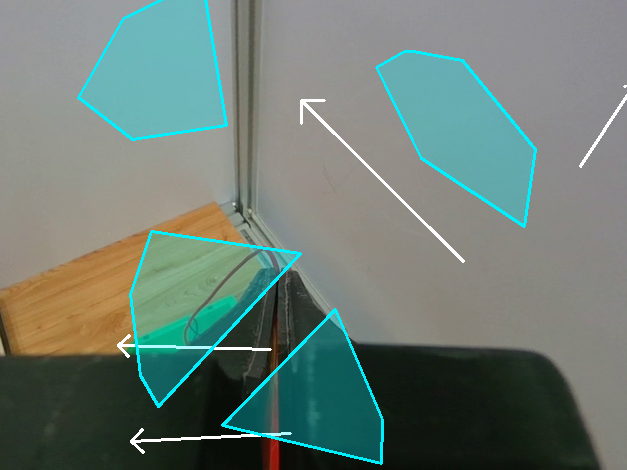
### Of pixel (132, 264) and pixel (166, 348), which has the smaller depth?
Pixel (166, 348).

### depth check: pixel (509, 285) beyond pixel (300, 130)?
No.

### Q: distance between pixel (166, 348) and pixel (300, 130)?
34.1 centimeters.

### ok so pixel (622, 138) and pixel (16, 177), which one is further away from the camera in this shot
Pixel (16, 177).

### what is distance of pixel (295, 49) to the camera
50.1 centimeters.

